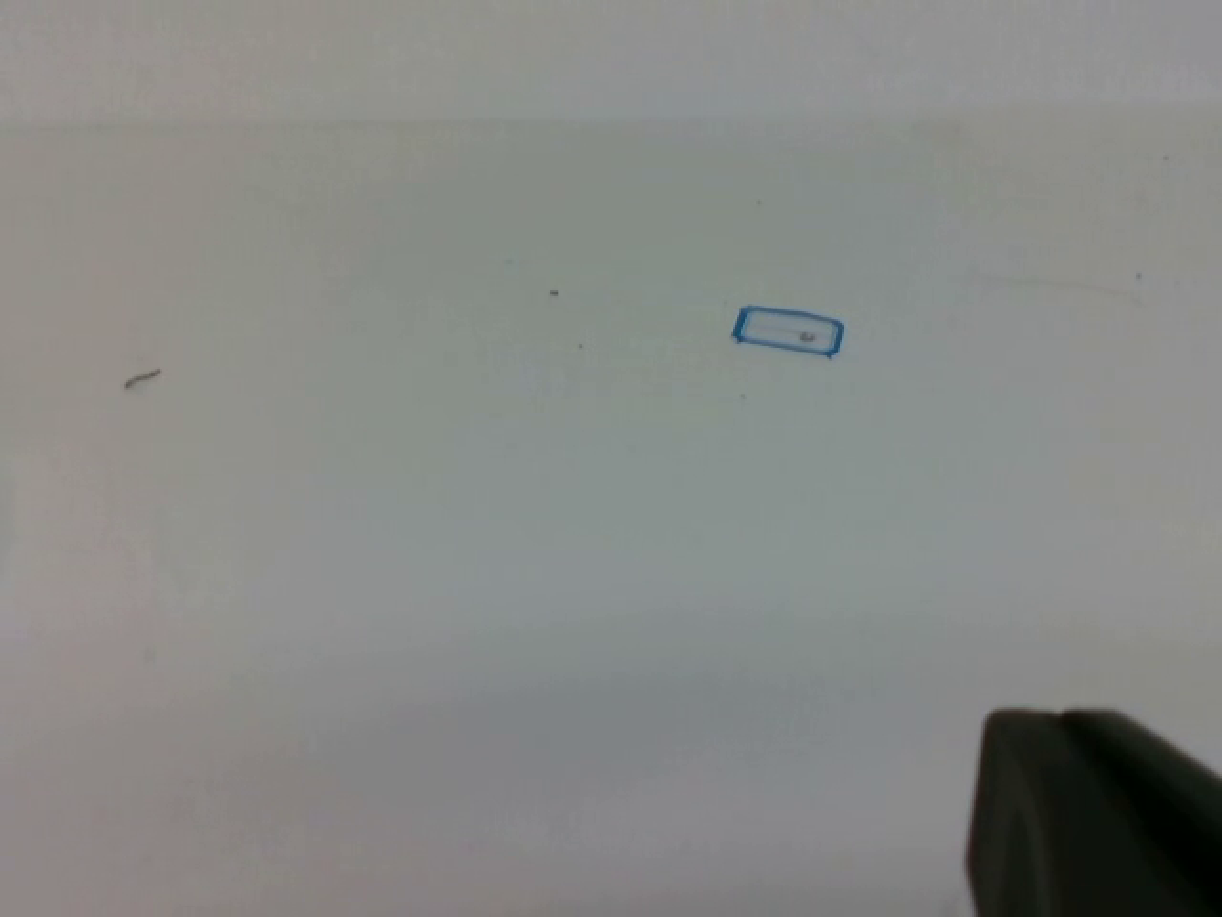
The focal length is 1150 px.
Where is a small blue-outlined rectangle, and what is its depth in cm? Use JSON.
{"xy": [787, 329], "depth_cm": 42.3}
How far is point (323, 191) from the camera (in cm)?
47.9
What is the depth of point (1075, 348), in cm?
42.2
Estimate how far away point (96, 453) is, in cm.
35.8
